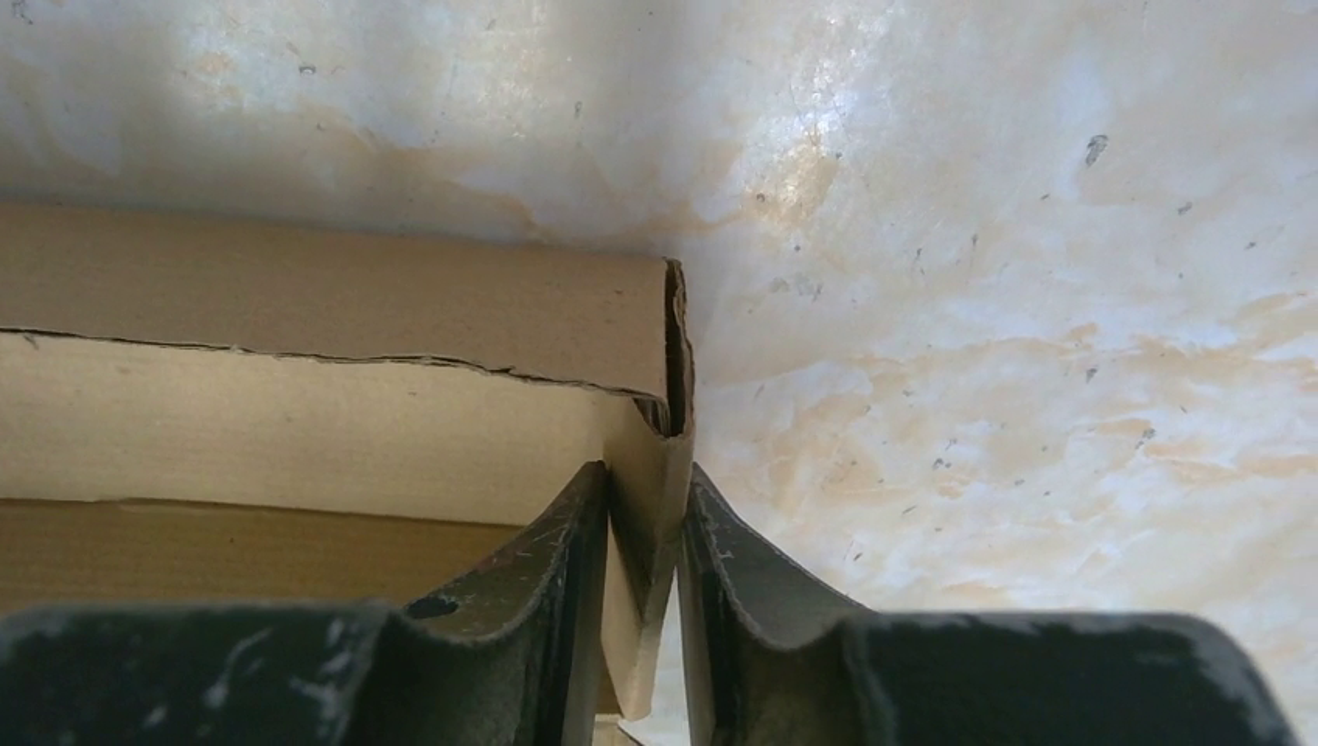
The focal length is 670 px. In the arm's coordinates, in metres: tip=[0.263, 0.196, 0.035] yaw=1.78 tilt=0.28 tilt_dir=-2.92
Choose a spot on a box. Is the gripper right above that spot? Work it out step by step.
Box: pixel (308, 403)
Spot straight below the gripper: (641, 470)
Error right in the image: about -0.082 m
Error up in the image: about 0.004 m
Image right, in the arm's axes = (cos(yaw), sin(yaw)) = (cos(1.78), sin(1.78)) = (-0.208, 0.978)
Image up, in the arm's axes = (-sin(yaw), cos(yaw)) = (-0.978, -0.208)
Move = error right * image right + error up * image up = -0.082 * (-0.208, 0.978) + 0.004 * (-0.978, -0.208) = (0.013, -0.081) m
Goal = tip + move = (0.263, 0.196) + (0.013, -0.081) = (0.276, 0.115) m
Distance to move = sqrt(0.013^2 + (-0.081)^2) = 0.082 m
Lined up (within 0.02 m)? 0.082 >= 0.02, so no
